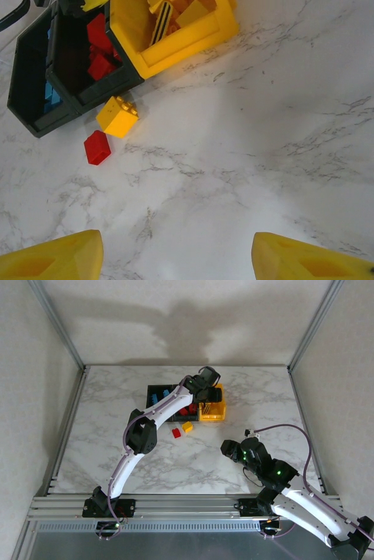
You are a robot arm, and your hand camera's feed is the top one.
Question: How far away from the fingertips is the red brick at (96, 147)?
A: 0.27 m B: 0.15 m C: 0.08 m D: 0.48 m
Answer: A

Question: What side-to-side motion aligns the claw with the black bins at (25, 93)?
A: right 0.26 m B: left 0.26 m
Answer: B

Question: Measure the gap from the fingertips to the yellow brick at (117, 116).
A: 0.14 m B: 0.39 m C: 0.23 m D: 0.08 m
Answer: C

